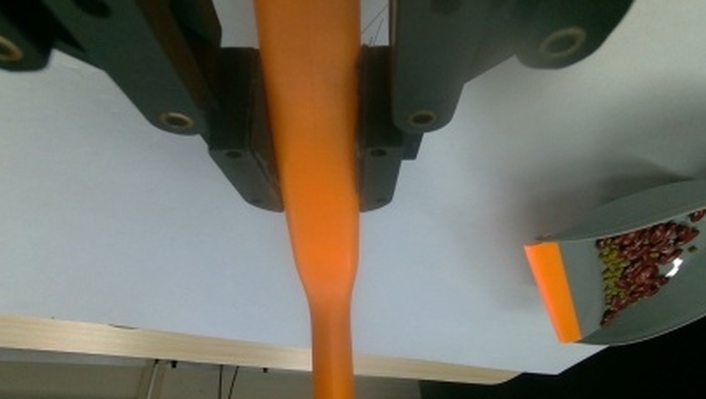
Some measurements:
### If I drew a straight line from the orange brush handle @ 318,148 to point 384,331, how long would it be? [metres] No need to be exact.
0.32 metres

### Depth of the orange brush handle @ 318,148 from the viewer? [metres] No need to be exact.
0.09 metres

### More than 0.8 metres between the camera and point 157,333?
no

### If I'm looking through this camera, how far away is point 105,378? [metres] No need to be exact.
1.18 metres

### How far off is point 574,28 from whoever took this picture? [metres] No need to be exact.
0.05 metres

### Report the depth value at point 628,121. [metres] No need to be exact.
0.22 metres

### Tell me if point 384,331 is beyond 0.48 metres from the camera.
no

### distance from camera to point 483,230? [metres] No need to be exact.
0.28 metres

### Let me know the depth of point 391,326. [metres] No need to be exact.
0.36 metres

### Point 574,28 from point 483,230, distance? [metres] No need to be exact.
0.24 metres

